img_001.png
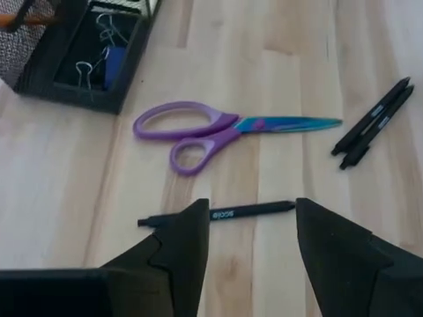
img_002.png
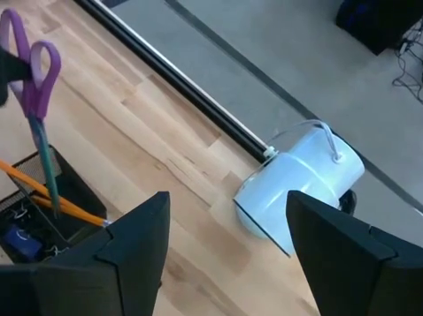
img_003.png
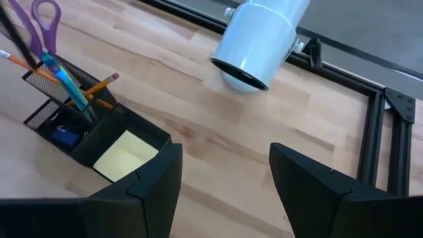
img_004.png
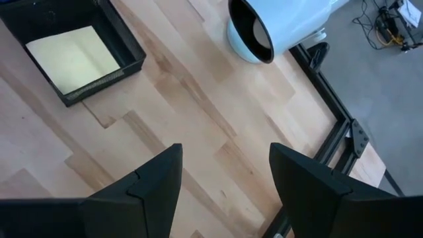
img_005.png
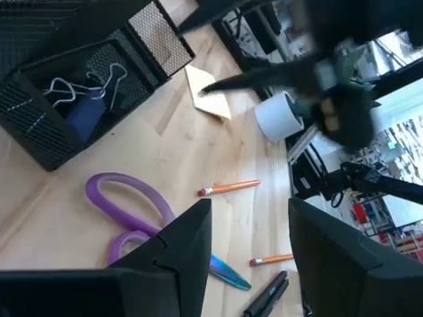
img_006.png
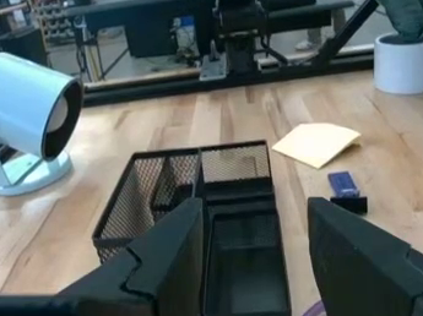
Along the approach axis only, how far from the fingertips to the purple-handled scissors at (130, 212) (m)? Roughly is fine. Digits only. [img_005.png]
0.11
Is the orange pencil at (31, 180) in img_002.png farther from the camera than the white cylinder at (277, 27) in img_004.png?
yes
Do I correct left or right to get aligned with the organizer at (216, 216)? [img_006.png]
left
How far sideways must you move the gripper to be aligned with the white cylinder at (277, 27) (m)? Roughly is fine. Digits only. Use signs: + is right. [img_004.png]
0.07
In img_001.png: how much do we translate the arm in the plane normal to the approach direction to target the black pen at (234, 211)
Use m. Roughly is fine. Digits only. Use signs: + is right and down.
[0.00, 0.09]
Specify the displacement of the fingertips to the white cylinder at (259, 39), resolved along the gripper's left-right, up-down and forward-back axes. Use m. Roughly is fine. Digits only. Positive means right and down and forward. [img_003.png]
[0.06, -0.05, 0.23]
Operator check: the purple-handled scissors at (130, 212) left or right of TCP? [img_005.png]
left
